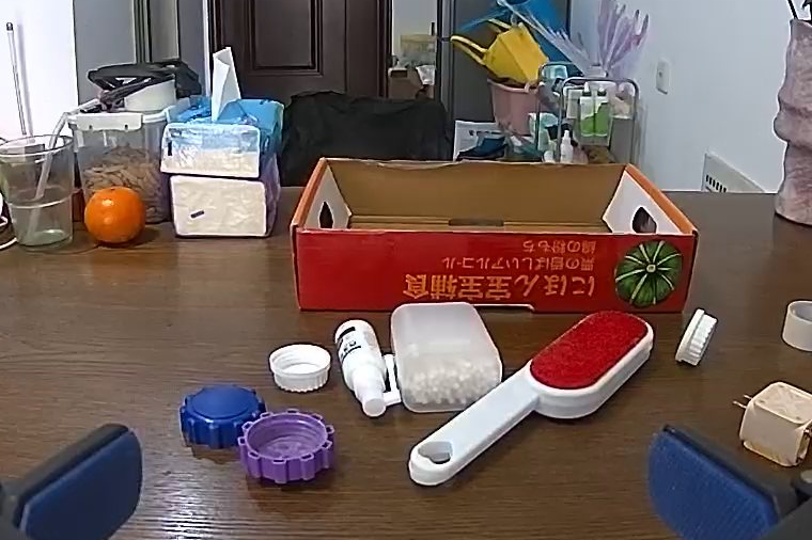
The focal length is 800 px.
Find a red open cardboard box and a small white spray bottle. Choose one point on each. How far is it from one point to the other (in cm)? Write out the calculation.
Red open cardboard box: at (494, 260), depth ≈ 62.8 cm
Small white spray bottle: at (365, 367), depth ≈ 51.3 cm
Offset in the image plane ≈ 11.7 cm
Depth offset = 62.8 − 51.3 = 11.5 cm
Total distance = √(offset in the image plane² + depth offset²) = √(11.7² + 11.5²) = 16.4 cm
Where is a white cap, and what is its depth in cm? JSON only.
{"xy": [298, 367], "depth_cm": 54.4}
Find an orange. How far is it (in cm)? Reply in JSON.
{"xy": [114, 215], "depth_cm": 77.3}
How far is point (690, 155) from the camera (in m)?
1.986
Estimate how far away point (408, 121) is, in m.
2.095
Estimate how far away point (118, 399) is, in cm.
51.0
